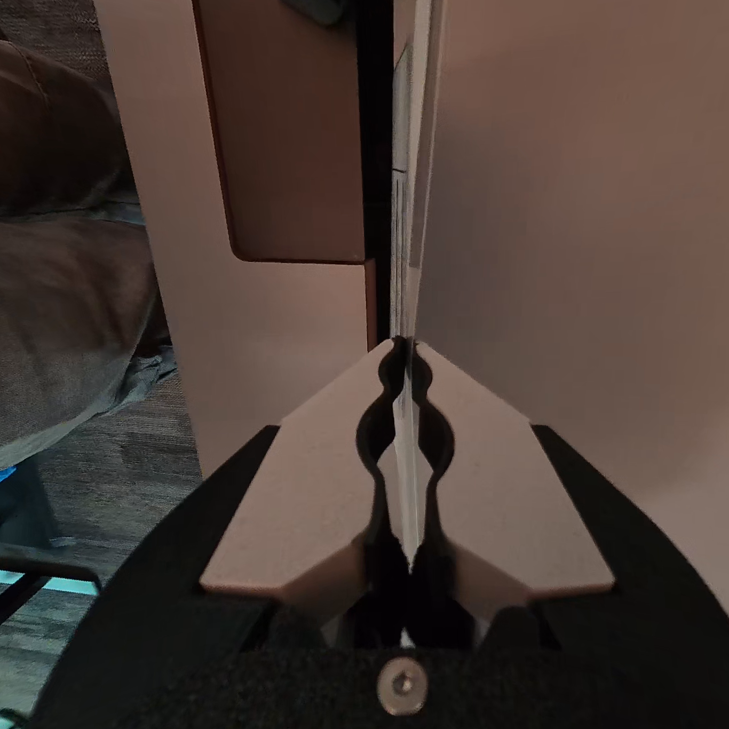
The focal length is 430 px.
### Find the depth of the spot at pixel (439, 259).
28.7 centimeters.

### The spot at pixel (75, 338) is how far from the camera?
43.7 centimeters.

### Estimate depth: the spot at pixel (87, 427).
152.6 centimeters.

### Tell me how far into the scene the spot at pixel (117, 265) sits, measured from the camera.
51.2 centimeters.

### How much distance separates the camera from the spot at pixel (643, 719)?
4.1 centimeters.

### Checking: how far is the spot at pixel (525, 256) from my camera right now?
27.2 centimeters.

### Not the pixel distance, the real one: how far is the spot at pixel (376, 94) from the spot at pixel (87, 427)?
159.5 centimeters.

